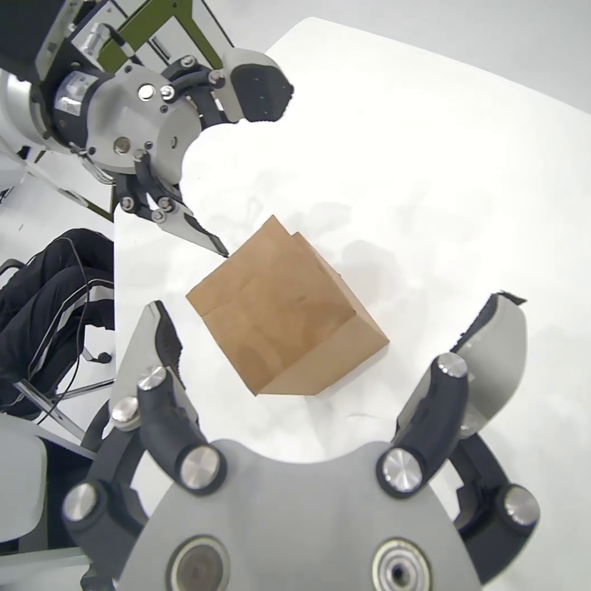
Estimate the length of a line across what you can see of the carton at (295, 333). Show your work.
Real size ≈ 13.0 cm
Edge pixels: (233, 253), (333, 383)
Size in pixels = √((333 - 233)² + (383 - 253)²) = 164 px
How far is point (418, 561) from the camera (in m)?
0.048
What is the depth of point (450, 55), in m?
1.207
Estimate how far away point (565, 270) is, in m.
0.174
